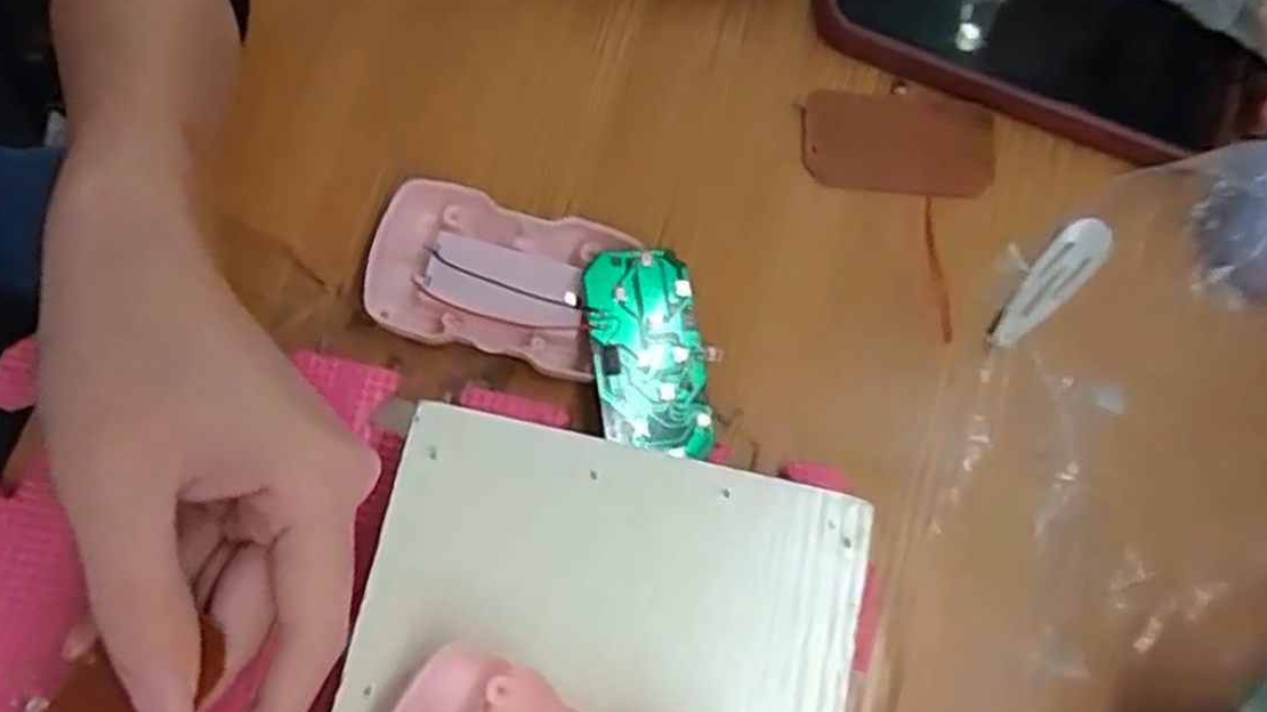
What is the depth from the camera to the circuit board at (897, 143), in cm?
35.2
